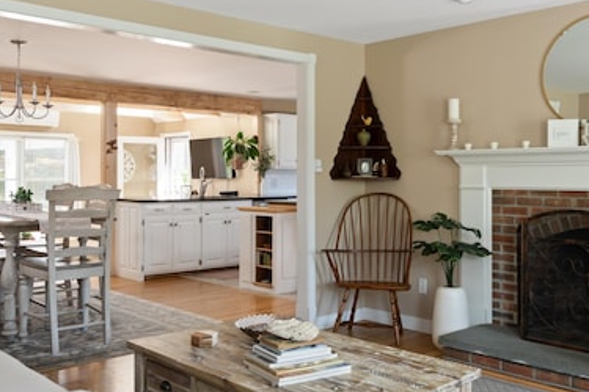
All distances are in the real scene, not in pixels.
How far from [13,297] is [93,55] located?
7.98ft

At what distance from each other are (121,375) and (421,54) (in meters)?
3.11

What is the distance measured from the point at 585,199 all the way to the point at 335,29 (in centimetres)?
213

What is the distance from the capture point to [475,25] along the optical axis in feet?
15.6

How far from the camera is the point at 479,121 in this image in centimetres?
472

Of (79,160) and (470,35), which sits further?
(79,160)

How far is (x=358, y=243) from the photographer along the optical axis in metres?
5.47

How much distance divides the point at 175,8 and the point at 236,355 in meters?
2.63

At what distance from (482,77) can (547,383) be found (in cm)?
213

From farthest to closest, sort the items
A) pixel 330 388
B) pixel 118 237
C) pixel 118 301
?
pixel 118 237 > pixel 118 301 > pixel 330 388

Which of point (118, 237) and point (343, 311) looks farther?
point (118, 237)

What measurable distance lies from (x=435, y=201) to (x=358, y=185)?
28.6 inches

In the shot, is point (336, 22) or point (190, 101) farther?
point (190, 101)

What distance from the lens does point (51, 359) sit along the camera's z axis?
4229mm

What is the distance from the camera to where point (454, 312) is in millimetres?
4469

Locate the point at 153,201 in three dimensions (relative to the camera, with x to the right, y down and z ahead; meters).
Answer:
(-1.60, 0.07, 7.74)

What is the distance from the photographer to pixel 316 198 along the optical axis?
5.24 meters

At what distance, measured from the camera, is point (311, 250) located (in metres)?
5.19

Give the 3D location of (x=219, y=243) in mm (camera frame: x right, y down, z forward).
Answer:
(-930, 597, 8358)

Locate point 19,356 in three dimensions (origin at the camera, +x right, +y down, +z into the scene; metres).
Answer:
(-1.75, 1.03, 4.29)

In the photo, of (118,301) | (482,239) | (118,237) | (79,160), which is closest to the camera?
(482,239)

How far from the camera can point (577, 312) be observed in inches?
160

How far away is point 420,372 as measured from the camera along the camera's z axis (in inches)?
91.7
